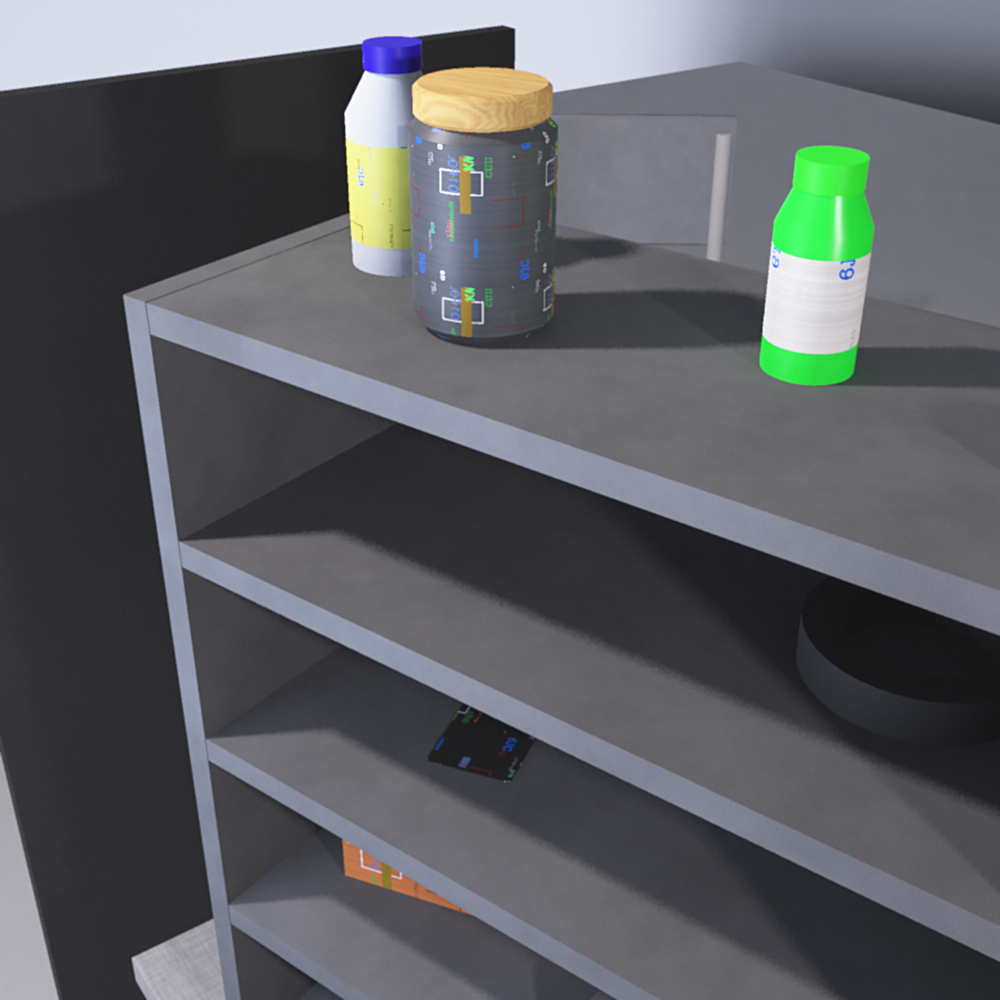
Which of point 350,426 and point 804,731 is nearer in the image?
point 804,731

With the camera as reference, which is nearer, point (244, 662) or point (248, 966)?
point (244, 662)

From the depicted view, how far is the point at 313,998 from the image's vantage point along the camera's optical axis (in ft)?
3.260

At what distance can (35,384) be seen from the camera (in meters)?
1.094

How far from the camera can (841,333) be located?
582mm

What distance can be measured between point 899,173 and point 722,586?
4.756 m

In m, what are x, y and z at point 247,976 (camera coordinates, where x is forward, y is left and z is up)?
(0.930, 0.175, -0.331)

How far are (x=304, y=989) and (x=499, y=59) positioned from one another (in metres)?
0.815

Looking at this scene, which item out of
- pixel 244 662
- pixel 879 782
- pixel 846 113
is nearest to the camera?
pixel 879 782

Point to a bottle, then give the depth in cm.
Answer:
(818,269), 56.7 cm

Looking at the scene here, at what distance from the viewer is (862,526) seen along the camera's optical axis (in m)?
0.487

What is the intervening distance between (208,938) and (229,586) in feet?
1.493

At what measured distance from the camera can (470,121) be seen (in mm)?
577

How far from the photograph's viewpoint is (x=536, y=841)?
29.19 inches

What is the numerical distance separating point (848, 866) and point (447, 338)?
295mm

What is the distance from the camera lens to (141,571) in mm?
1227

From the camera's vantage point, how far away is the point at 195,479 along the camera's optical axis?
2.438 ft

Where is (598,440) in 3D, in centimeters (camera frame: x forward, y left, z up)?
(54.6, -4.0, 2.4)
